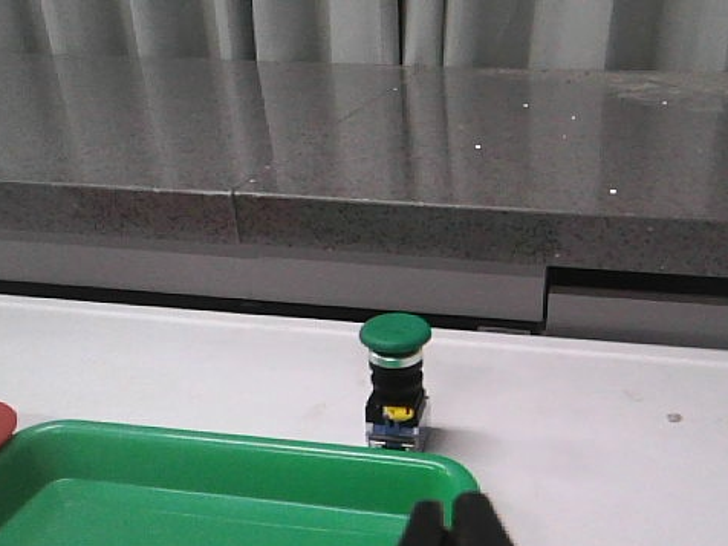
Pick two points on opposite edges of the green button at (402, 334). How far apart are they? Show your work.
Physical size ≈ 3.7 cm
Endpoints: (360, 334), (430, 334)
Size in pixels = 430 - 360 = 70 px
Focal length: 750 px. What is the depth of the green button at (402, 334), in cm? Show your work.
Distance = focal length · physical size / size in pixels = 750 · 3.7 / 70 = 39.6 cm
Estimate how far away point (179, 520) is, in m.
0.379
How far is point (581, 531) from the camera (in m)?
0.373
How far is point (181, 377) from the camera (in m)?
0.507
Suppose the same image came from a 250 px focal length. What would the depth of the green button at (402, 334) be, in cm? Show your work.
Distance = focal length · physical size / size in pixels = 250 · 3.7 / 70 = 13.2 cm
